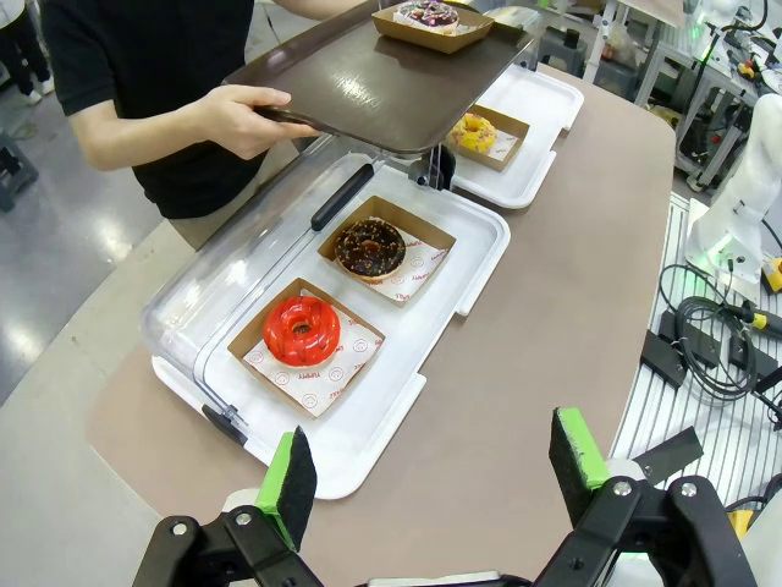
Query: Width of the red donut at pixel <302, 324> please.
Result: 8.8 centimetres
